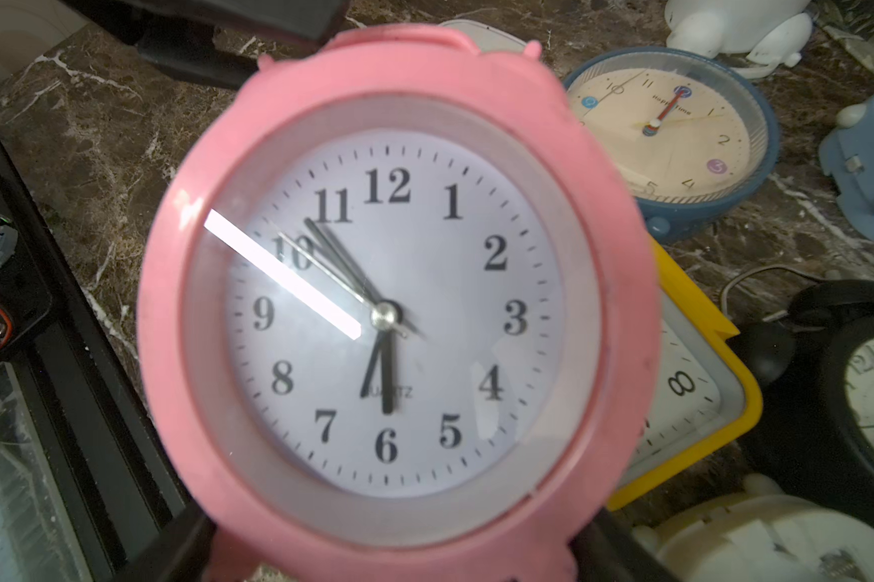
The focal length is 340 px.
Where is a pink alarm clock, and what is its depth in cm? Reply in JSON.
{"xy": [399, 318], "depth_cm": 7.2}
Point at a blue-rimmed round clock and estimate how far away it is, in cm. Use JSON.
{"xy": [683, 124], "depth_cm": 21.1}
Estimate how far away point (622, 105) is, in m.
0.223
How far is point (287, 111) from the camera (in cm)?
6.8
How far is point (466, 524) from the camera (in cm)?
6.4
